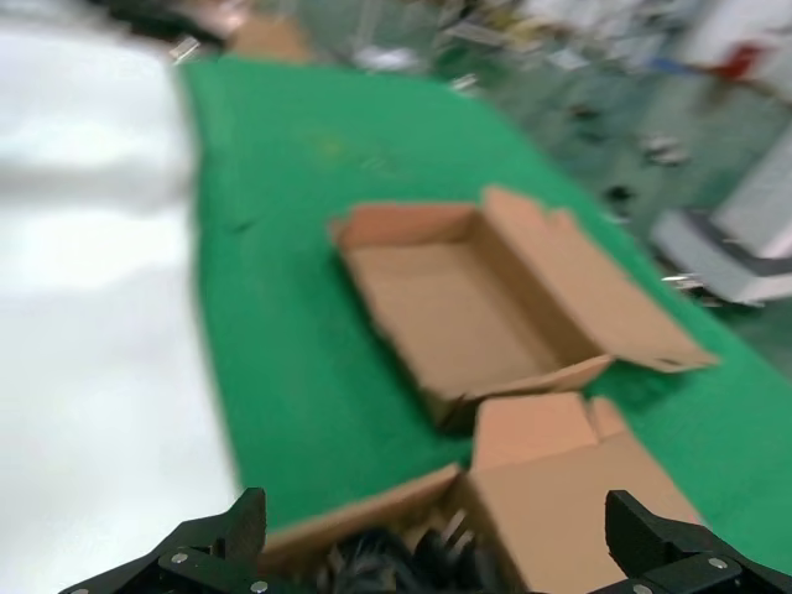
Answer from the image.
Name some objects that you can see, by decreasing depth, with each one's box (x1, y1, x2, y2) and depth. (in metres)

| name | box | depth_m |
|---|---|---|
| red object | [717, 41, 768, 82] | 5.611 |
| white machine | [652, 129, 792, 303] | 2.191 |
| open cardboard box | [334, 187, 715, 428] | 0.569 |
| open cardboard box | [259, 394, 698, 594] | 0.371 |
| black cable bundle | [317, 528, 432, 594] | 0.264 |

